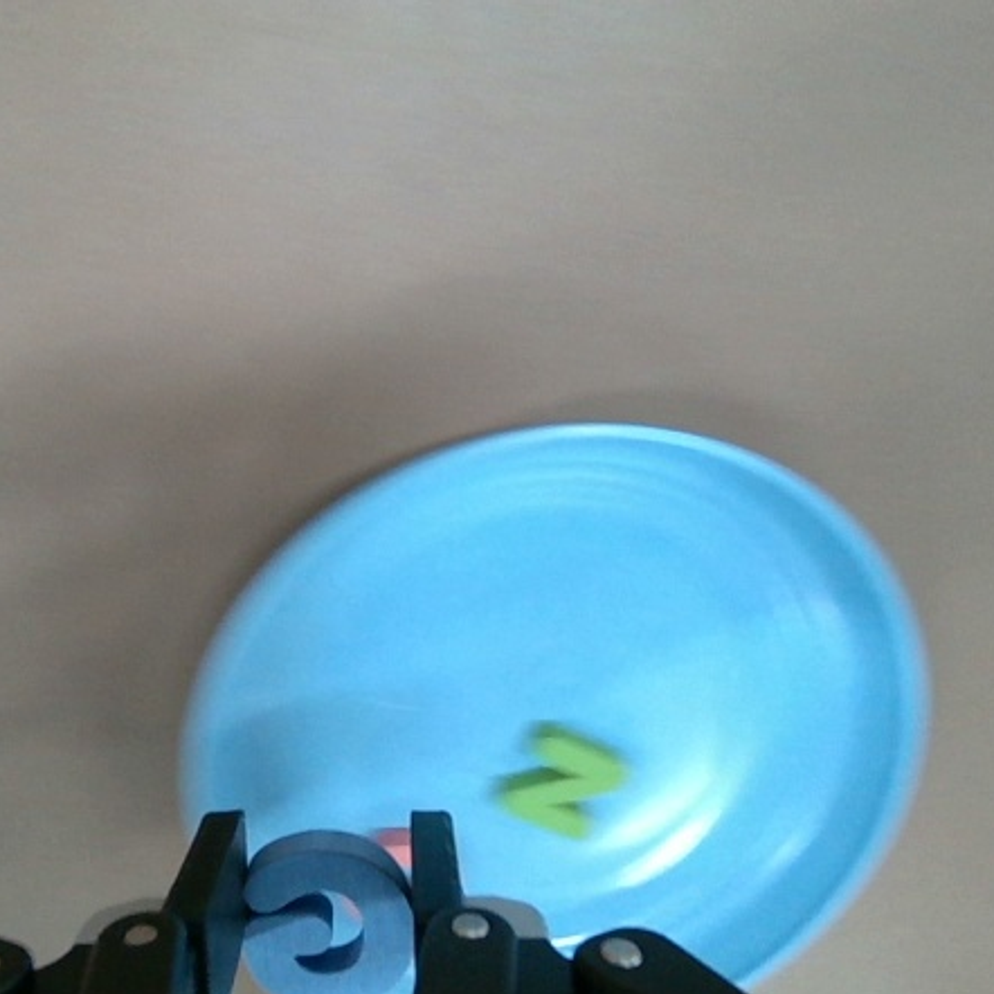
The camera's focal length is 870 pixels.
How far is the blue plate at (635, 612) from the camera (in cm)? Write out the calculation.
True span ~ 18.6 cm
Opposite edges: (264, 571), (914, 783)
Span in the image = sqrt((914 - 264)**2 + (783 - 571)**2) = 684 px
Distance = focal length * true span / span in the image = 870 * 18.6 / 684 = 23.7 cm
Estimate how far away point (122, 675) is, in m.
0.240
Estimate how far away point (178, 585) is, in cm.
23.2
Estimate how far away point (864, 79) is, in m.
0.201
